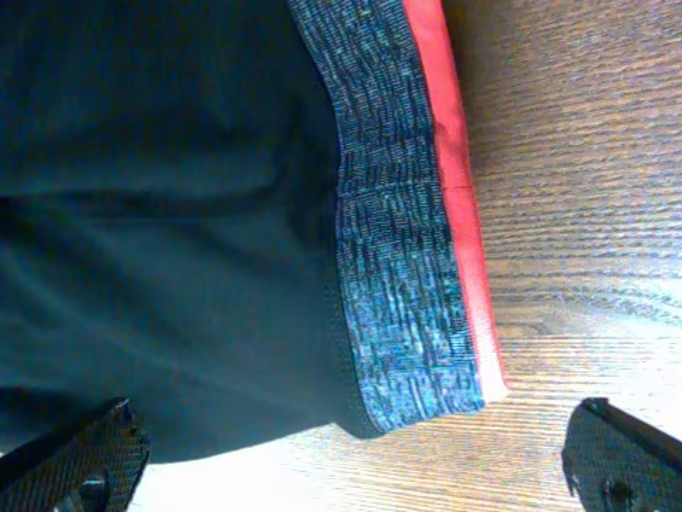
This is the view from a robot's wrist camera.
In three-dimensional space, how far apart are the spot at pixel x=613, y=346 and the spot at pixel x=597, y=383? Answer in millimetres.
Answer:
About 15 mm.
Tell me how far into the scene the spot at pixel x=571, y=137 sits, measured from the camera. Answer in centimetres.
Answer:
Somewhere near 14.0 cm.
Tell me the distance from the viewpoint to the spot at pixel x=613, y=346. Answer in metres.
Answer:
It's about 0.151 m away.
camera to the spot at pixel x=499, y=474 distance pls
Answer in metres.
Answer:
That's 0.180 m.
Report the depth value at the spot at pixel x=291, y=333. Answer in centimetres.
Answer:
About 17.2 cm from the camera.
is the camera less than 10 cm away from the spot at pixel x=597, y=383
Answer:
No
